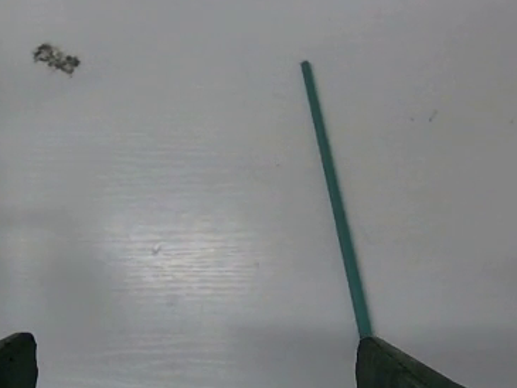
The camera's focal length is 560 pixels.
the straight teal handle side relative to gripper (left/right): right
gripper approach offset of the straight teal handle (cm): 10.0
